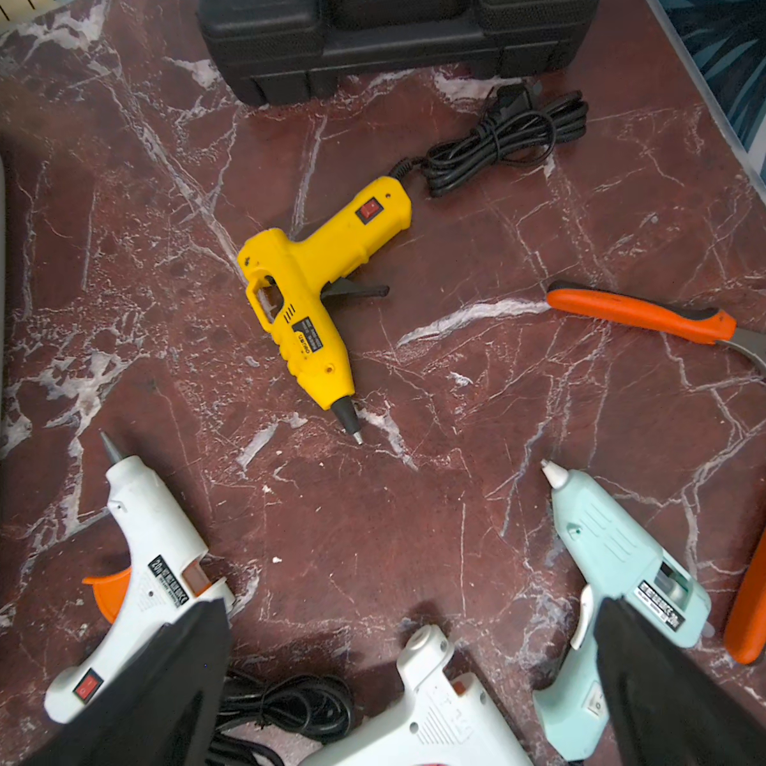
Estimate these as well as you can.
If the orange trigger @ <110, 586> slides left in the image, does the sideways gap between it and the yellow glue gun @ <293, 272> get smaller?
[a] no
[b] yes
[a] no
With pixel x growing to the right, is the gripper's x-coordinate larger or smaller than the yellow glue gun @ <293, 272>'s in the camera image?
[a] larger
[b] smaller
[a] larger
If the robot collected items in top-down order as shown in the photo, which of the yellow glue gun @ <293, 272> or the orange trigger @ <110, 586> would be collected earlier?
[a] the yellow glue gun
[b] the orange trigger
[a] the yellow glue gun
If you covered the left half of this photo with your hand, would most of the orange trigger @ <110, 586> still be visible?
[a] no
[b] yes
[a] no
